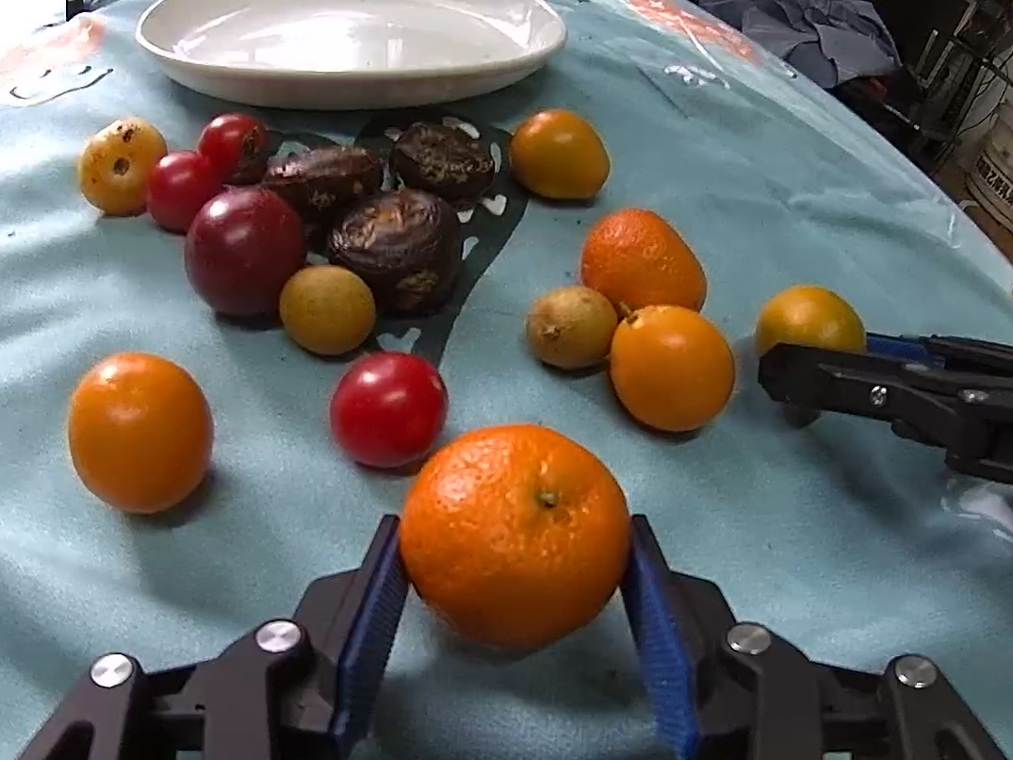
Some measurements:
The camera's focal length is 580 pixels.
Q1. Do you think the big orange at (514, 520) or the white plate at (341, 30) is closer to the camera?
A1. Depth-wise, of the big orange at (514, 520) and the white plate at (341, 30), the nearer is the big orange.

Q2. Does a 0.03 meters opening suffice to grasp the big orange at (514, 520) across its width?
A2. No

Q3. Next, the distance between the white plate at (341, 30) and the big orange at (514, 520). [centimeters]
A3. The real-world distance between the white plate at (341, 30) and the big orange at (514, 520) is approximately 34.2 centimeters.

